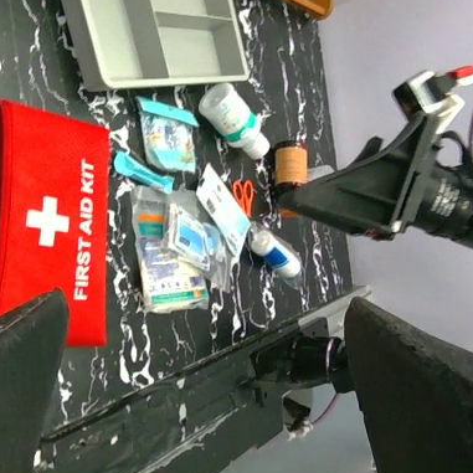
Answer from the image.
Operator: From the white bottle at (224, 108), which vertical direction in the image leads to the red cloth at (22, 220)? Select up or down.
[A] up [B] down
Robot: B
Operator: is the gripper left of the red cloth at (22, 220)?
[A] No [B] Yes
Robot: A
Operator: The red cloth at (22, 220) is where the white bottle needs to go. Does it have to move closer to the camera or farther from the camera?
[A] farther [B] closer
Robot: B
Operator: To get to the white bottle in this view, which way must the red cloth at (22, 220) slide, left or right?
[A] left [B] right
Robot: B
